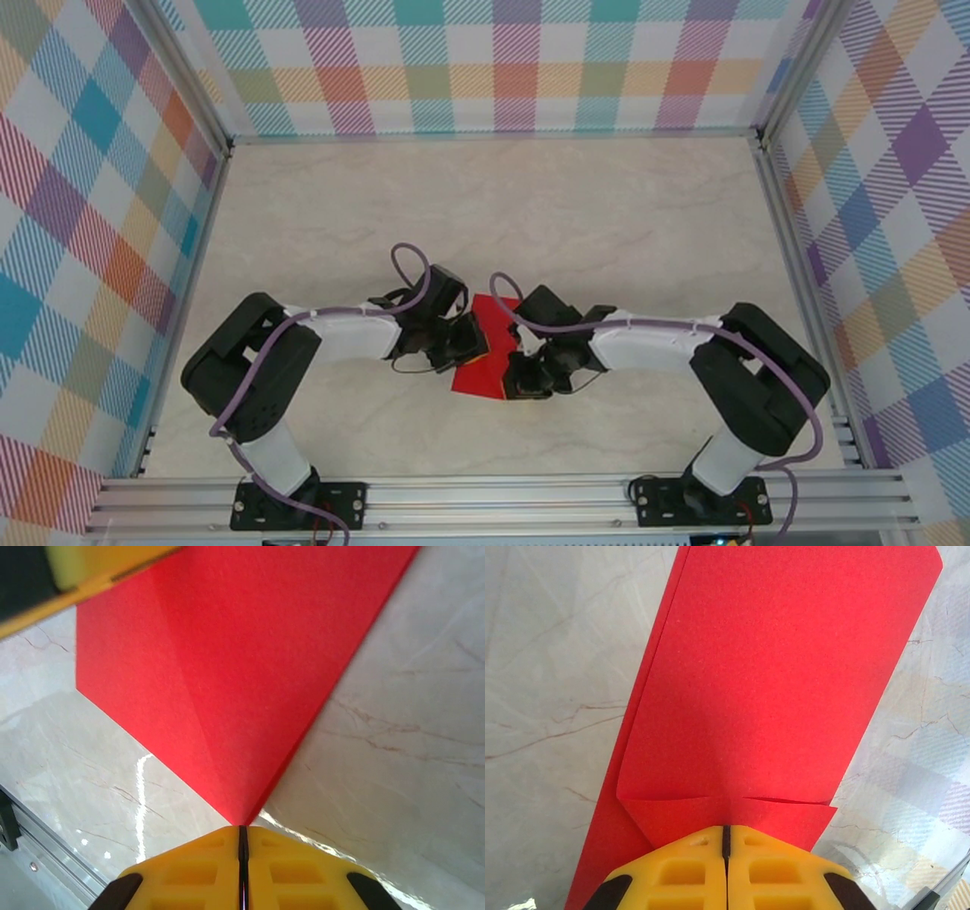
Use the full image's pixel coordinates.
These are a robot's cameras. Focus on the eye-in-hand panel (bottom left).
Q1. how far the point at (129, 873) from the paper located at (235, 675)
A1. 5.4 cm

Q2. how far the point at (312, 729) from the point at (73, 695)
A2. 11.1 cm

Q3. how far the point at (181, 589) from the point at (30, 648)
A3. 10.0 cm

